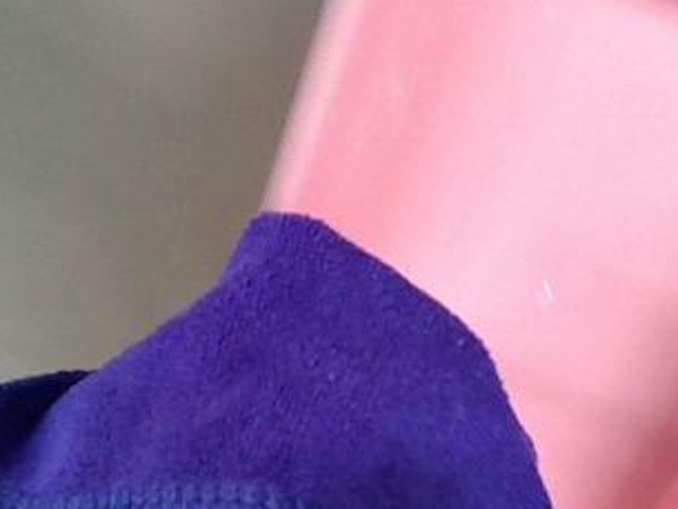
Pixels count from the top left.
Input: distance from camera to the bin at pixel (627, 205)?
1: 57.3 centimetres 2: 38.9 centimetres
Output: 2
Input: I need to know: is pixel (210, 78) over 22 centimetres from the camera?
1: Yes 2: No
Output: 1
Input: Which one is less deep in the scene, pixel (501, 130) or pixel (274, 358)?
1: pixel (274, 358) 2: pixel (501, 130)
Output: 1
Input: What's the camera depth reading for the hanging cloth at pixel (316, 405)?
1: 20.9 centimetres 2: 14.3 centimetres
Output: 2
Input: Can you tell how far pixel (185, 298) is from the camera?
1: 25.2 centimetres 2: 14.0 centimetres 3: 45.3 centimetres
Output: 3
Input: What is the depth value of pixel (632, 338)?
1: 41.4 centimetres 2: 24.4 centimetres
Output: 1
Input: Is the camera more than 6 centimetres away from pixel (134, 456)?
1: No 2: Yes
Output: 2
